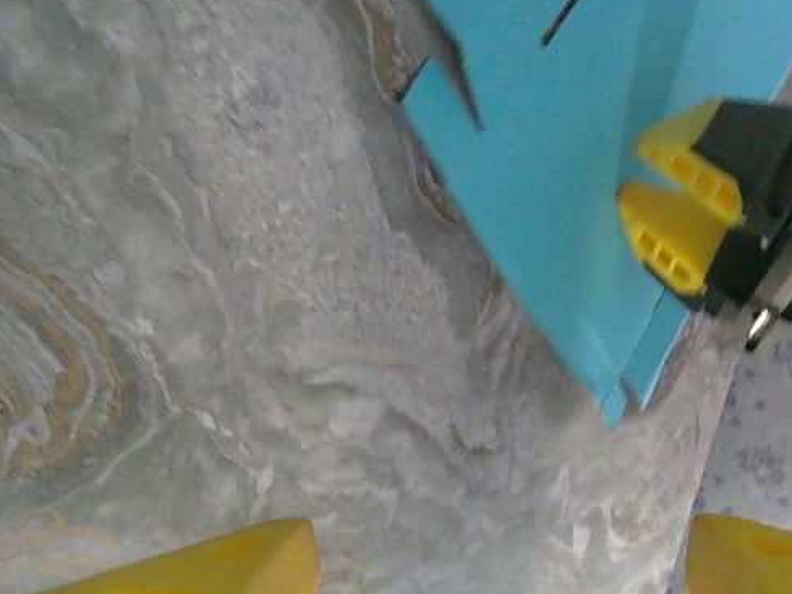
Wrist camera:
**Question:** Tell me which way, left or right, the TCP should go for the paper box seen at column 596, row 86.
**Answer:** Confirmed: right.

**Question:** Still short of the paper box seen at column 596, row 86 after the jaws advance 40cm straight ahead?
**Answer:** No.

